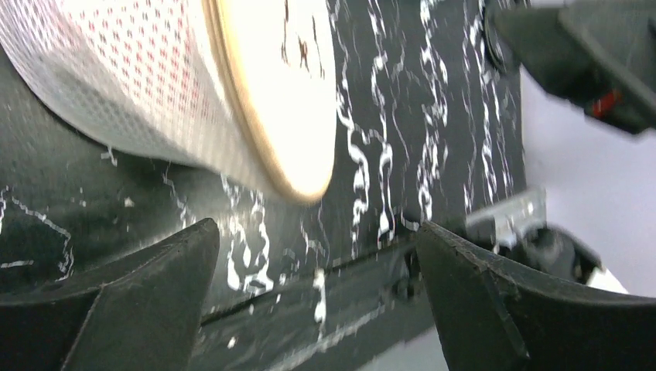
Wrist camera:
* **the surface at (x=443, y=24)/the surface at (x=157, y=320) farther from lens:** The surface at (x=443, y=24)
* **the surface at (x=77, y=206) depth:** 21.0 cm
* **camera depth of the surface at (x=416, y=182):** 40.6 cm
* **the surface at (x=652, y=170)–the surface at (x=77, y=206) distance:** 69.0 cm
